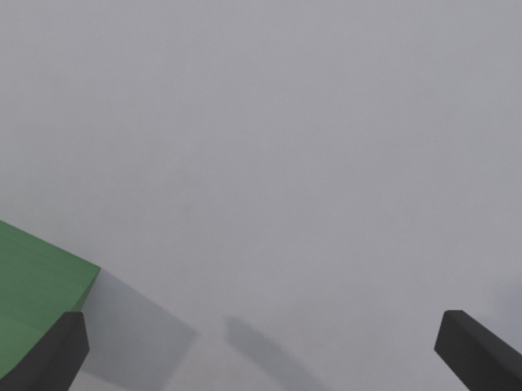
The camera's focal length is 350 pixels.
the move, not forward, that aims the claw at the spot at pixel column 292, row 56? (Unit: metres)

0.011 m to the right and 0.067 m up in the gripper frame.

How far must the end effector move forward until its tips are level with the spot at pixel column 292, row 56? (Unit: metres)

It's 0.048 m.

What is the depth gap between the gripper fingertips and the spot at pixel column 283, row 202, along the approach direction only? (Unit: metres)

Still 0.048 m.

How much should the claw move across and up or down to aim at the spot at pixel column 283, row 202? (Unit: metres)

0.012 m to the right and 0.021 m up in the gripper frame.

